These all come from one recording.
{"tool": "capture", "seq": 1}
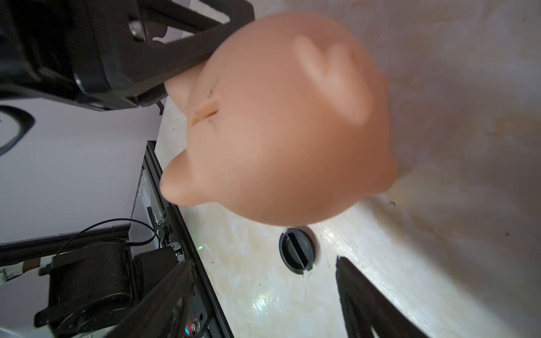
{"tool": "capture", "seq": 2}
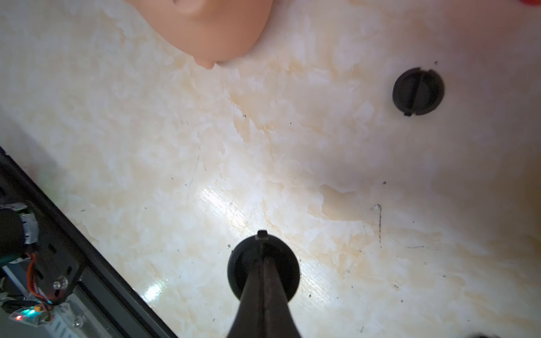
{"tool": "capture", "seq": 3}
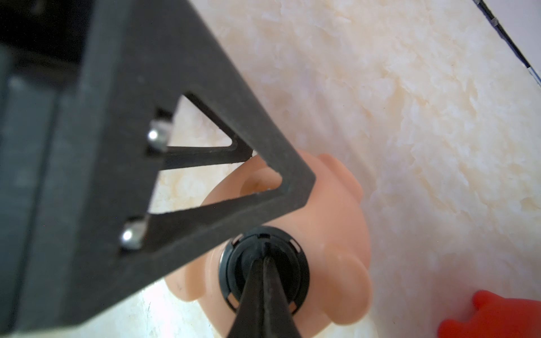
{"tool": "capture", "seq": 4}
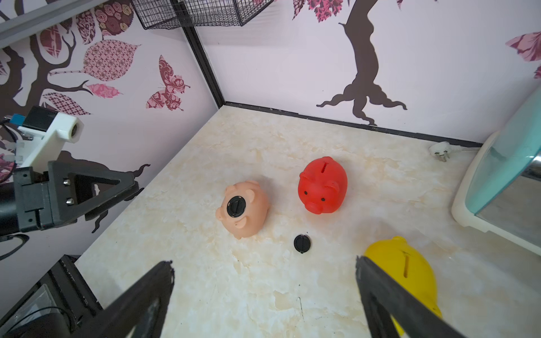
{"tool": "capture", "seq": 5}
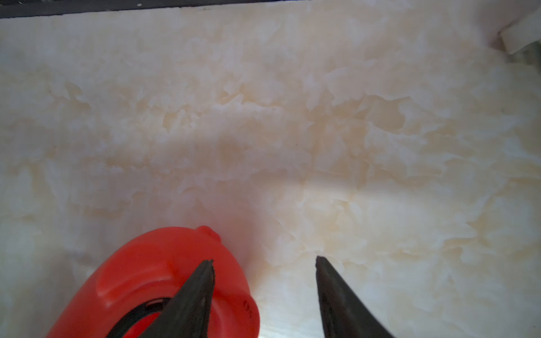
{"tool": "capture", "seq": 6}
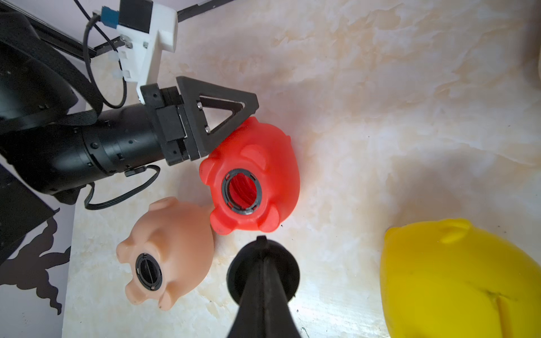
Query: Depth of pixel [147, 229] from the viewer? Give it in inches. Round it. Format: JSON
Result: {"result_in": 9}
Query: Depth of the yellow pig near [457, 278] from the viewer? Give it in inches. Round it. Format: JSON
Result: {"result_in": 5}
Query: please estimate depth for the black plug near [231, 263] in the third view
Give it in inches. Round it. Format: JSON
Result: {"result_in": 4}
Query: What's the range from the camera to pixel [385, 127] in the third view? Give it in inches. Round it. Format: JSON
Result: {"result_in": 9}
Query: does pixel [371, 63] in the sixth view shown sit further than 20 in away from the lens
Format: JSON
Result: {"result": false}
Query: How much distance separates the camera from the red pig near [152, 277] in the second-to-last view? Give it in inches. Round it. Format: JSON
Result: {"result_in": 4}
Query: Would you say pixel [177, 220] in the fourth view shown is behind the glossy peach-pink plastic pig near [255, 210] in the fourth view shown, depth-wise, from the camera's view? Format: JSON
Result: {"result": true}
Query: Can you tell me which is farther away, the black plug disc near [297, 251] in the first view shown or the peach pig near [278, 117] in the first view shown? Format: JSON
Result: {"result": "black plug disc"}
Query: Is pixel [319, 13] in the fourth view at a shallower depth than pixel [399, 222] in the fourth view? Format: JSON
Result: {"result": false}
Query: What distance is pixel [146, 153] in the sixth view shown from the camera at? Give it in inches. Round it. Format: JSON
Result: {"result_in": 7}
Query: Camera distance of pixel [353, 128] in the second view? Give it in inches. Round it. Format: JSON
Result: {"result_in": 7}
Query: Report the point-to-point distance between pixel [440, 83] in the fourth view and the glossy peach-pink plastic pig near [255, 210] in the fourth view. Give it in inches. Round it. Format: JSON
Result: {"result_in": 20}
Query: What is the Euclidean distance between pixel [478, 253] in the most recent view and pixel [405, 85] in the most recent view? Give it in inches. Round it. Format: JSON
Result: {"result_in": 7}
